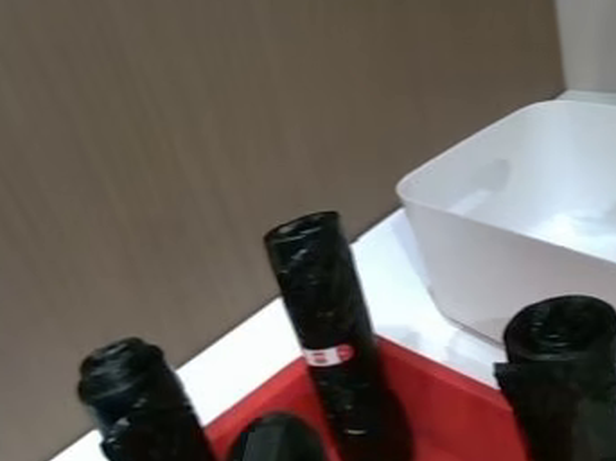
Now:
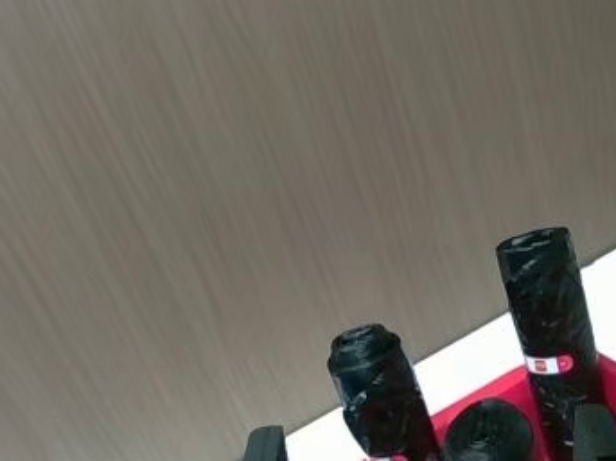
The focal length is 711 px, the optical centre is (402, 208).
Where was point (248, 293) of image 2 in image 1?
out of view
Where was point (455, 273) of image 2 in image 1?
[217, 265]
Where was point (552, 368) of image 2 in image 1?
[332, 359]
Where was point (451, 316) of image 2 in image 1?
[217, 311]
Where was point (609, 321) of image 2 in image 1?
[382, 298]
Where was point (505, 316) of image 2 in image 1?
[274, 304]
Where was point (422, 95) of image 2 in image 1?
[167, 75]
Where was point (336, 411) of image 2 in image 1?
[94, 434]
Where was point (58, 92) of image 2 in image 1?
out of view
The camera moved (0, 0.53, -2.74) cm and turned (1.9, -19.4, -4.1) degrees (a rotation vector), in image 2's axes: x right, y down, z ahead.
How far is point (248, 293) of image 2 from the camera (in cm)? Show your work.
Same point in image 1: out of view, so can't triangulate
Estimated depth ≈ 55.6 cm
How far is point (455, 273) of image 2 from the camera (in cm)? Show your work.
Same point in image 1: (217, 265)
Lens distortion: small
Corrected for the turn = (217, 265) rotated by (-1.9, 19.4, 4.1) degrees = (457, 282)
Disparity in y = 282 - 273 = 9 px, too small to triangulate
Estimated depth ≈ 64.3 cm
